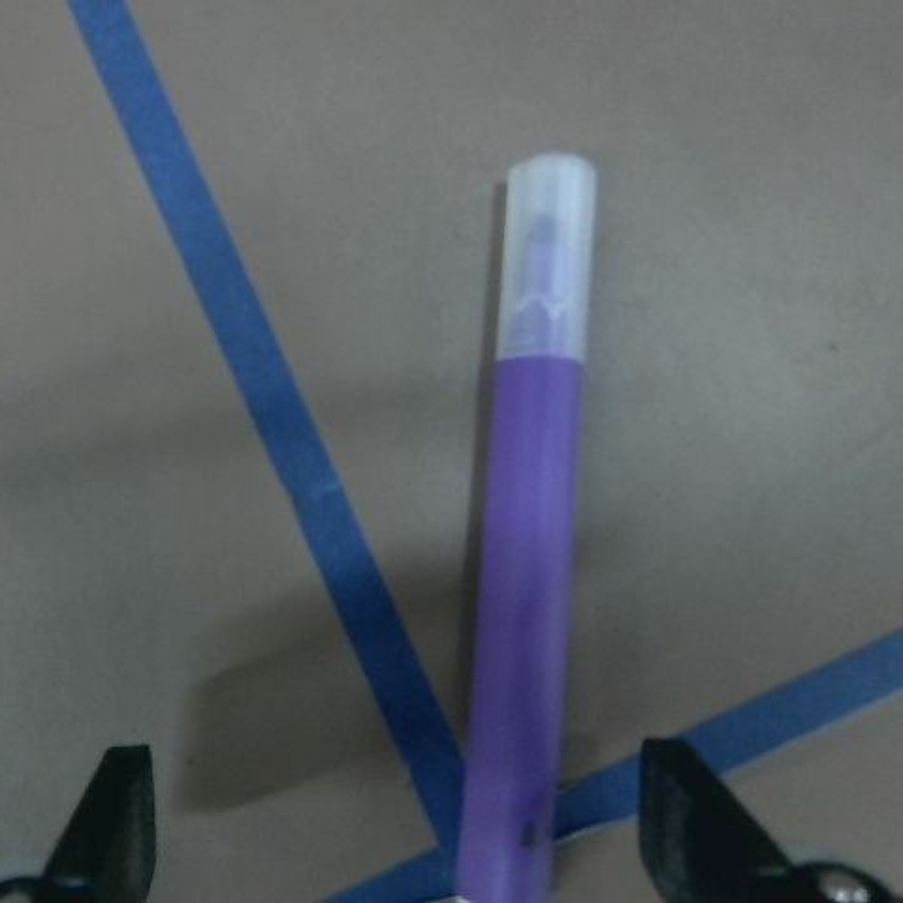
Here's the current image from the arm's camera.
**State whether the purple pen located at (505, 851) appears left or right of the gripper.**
right

